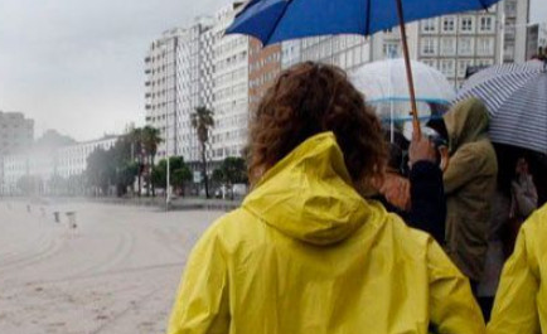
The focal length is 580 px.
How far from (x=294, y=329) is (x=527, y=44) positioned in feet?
246

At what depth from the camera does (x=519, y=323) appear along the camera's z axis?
2237 mm

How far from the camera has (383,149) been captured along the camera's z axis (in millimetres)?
1688

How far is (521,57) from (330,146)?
78530mm

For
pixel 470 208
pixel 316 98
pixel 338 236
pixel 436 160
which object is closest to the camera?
pixel 338 236

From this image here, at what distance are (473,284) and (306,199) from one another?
8.20ft

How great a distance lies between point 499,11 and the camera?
66593mm

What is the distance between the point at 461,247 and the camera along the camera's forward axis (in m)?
3.37

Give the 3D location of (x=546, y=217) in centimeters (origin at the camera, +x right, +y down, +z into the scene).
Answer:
(103, 19, 228)

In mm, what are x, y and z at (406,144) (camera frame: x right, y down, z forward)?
(1084, -180, 4893)

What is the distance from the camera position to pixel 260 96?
5.63 ft

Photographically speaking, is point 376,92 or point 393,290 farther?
point 376,92

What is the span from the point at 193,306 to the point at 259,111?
1.91 ft

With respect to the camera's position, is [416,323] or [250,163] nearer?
[416,323]

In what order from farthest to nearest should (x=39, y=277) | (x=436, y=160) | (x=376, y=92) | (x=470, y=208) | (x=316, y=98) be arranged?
1. (x=39, y=277)
2. (x=376, y=92)
3. (x=470, y=208)
4. (x=436, y=160)
5. (x=316, y=98)

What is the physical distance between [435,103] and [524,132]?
3990 mm

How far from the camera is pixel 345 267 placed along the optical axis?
55.1 inches

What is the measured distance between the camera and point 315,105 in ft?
5.26

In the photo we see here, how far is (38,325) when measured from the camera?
8.38 m

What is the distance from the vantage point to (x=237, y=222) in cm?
144

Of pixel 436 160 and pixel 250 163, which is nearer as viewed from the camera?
pixel 250 163

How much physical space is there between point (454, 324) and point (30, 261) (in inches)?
653

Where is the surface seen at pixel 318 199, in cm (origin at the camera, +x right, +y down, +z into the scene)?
(10, 8, 135)
